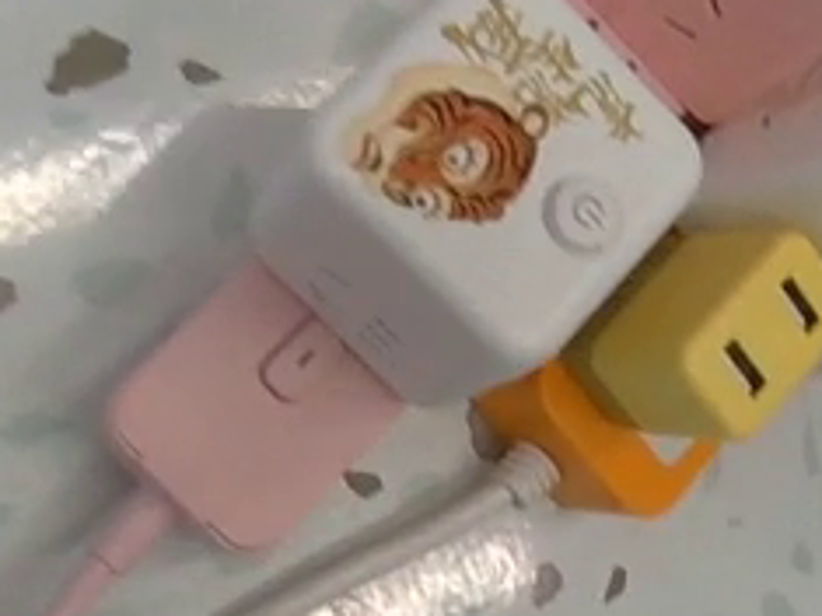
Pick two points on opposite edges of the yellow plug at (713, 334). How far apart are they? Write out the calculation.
Physical size ≈ 5.0 cm
Opposite edges: (633, 421), (802, 240)
Apparent size = sqrt((802 - 633)^2 + (421 - 240)^2) = 248 px
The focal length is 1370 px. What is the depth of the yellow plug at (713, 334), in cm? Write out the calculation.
Distance = focal length * physical size / apparent size = 1370 * 5.0 / 248 = 27.6 cm
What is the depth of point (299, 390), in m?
0.272
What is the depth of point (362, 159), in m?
0.220
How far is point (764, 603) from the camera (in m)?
0.370
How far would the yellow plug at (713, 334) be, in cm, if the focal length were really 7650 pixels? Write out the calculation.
Distance = focal length * physical size / apparent size = 7650 * 5.0 / 248 = 154.2 cm
